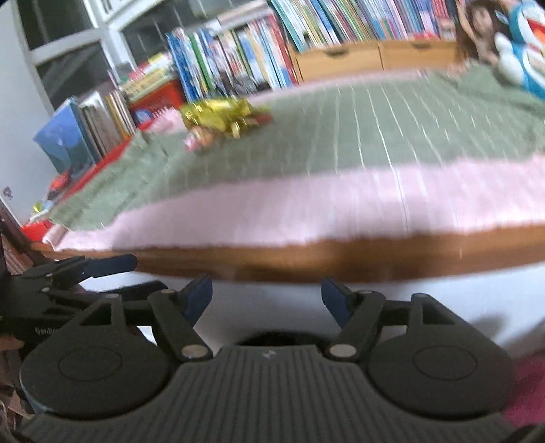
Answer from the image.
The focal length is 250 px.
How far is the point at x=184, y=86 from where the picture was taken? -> Roughly 701 millimeters.
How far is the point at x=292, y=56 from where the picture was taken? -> Roughly 600 millimeters.
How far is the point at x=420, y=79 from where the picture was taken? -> Roughly 422 millimeters.
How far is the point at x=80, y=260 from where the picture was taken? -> Roughly 201 millimeters.
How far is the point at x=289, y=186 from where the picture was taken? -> Roughly 259 millimeters.
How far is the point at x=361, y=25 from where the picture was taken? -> Roughly 531 millimeters.
